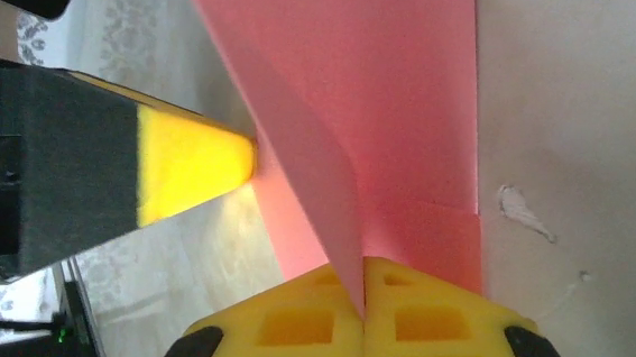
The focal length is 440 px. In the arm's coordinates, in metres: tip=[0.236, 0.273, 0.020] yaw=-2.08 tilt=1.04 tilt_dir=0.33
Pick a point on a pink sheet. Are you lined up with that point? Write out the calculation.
Pink sheet: at (342, 109)
Where the gripper would land, going straight down: (401, 273)
Gap right in the picture ≈ -0.015 m
Gap up in the picture ≈ 0.040 m
Picture right, in the arm's axes = (cos(yaw), sin(yaw)) = (cos(-2.08), sin(-2.08)) = (-0.487, -0.873)
Picture up, in the arm's axes = (-sin(yaw), cos(yaw)) = (0.873, -0.487)
Move = gap right * picture right + gap up * picture up = -0.015 * (-0.487, -0.873) + 0.040 * (0.873, -0.487) = (0.042, -0.006) m
Goal = tip + move = (0.236, 0.273) + (0.042, -0.006) = (0.278, 0.267) m
Length of the move = sqrt(0.042^2 + (-0.006)^2) = 0.042 m
Lined up (within 0.02 m)? 0.042 >= 0.02, so no
